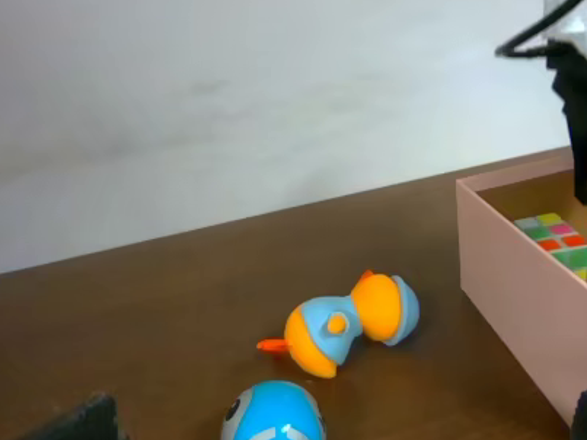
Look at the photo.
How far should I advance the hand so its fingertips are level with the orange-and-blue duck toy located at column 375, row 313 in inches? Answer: It's 8.7 inches.
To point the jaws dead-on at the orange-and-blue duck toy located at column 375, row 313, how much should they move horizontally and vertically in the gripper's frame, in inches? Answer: Move the gripper 0.7 inches right and 4.8 inches down.
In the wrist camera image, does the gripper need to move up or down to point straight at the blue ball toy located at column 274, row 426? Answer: Direction: down.
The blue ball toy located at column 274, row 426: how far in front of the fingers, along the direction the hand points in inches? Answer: 4.4 inches ahead.
